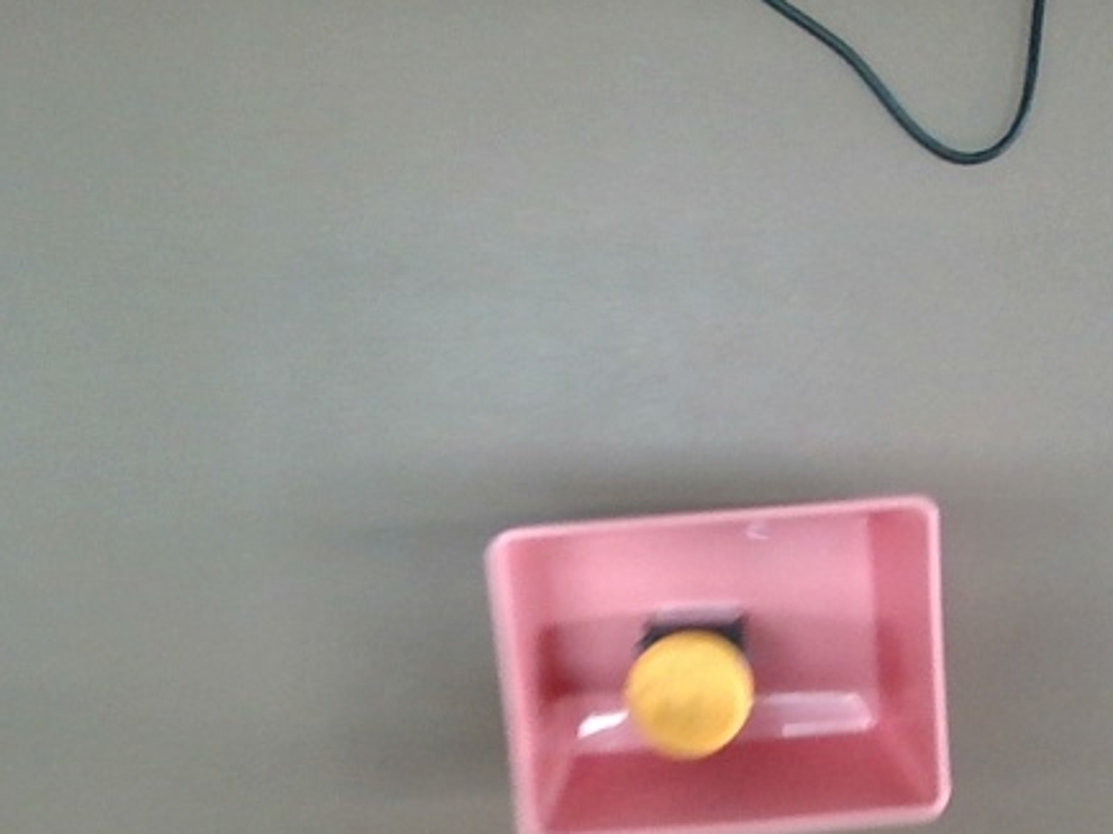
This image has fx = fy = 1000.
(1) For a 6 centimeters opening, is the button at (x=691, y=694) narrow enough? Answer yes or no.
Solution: Yes.
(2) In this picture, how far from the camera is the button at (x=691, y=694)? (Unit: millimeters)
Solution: Approximately 315 millimeters.
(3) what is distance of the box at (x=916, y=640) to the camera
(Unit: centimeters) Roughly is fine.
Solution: Approximately 35 centimeters.
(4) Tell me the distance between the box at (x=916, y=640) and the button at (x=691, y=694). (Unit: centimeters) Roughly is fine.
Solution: Approximately 9 centimeters.
